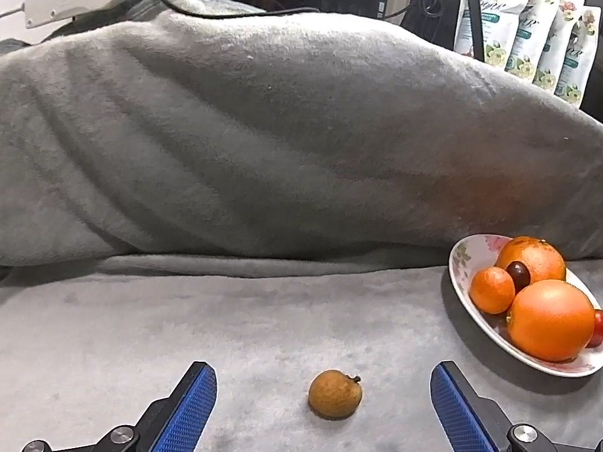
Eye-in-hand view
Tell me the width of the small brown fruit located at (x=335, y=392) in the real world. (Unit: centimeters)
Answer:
Around 2.9 cm
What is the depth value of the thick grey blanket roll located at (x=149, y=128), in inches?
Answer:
Around 6.9 in
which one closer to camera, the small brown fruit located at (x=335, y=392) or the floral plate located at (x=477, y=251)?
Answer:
The small brown fruit
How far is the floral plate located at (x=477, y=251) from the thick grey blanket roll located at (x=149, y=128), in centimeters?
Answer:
Around 29.6 cm
